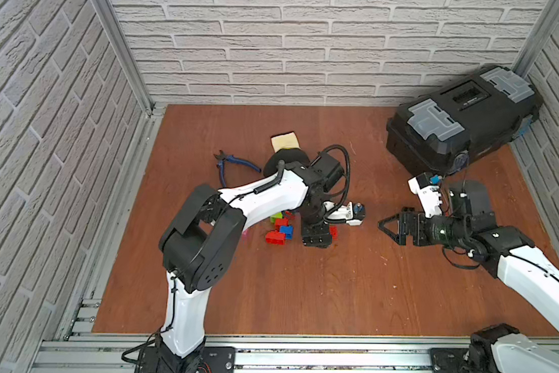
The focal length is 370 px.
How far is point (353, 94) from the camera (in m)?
1.239
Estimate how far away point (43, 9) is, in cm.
76.1
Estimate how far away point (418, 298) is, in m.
0.851
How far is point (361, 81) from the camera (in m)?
1.197
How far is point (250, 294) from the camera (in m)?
0.851
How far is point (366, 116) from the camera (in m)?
1.209
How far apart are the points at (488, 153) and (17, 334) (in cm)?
121.3
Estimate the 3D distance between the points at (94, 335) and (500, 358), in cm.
81.4
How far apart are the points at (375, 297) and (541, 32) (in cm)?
83.9
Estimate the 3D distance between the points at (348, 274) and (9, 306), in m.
0.687
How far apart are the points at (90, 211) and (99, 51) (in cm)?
42.6
